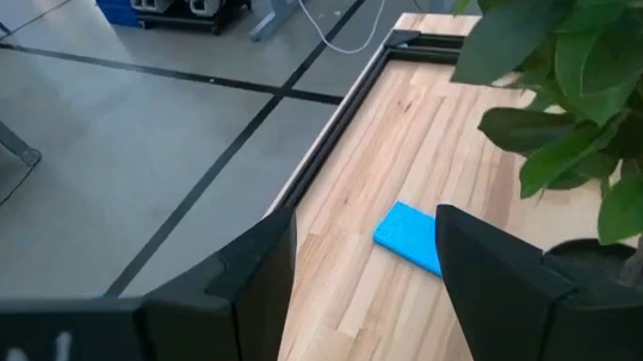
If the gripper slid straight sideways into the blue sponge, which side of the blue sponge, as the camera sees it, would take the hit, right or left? left
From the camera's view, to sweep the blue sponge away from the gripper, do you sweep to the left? no
